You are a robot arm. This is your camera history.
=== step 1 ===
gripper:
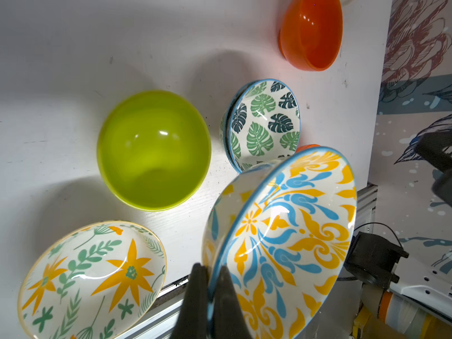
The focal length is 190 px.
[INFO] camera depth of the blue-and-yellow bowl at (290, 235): 16 cm
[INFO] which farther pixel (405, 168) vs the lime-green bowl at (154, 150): pixel (405, 168)
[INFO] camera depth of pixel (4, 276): 17 cm
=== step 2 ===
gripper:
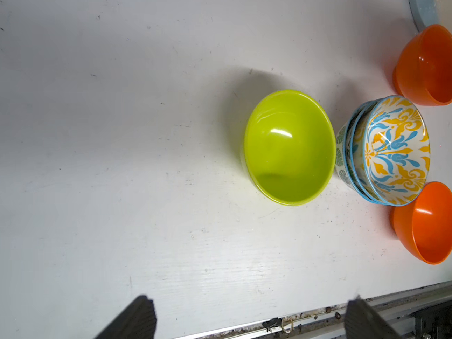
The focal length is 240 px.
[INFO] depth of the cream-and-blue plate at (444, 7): 39 cm
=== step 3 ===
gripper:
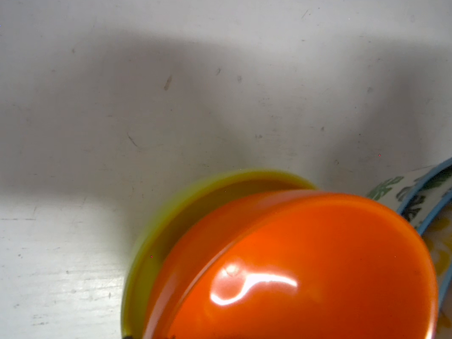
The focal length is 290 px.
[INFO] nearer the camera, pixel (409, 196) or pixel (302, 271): pixel (302, 271)
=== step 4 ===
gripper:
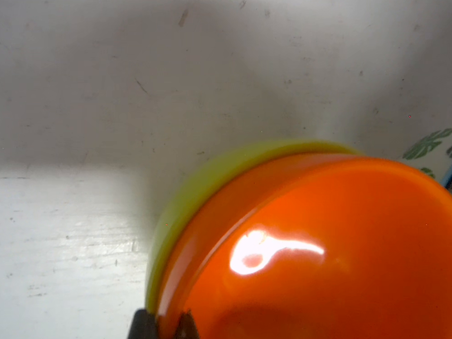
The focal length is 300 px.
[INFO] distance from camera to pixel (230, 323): 15 cm
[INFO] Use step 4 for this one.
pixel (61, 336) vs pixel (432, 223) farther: pixel (61, 336)
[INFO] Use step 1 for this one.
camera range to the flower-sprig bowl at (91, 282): 21 cm
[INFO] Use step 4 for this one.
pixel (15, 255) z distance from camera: 13 cm
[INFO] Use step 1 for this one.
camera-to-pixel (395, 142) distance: 61 cm
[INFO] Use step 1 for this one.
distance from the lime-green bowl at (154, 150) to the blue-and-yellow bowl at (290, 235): 17 cm
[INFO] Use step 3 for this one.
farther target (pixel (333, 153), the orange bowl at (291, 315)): pixel (333, 153)
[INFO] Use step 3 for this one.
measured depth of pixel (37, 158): 13 cm
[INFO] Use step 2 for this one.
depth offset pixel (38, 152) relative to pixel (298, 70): -8 cm
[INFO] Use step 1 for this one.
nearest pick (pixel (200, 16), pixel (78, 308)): pixel (78, 308)
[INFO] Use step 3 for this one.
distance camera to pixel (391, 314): 13 cm
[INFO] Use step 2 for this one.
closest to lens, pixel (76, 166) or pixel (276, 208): pixel (76, 166)
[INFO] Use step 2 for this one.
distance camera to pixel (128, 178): 24 cm
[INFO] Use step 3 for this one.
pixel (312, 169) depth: 20 cm
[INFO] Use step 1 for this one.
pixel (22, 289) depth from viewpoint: 14 cm
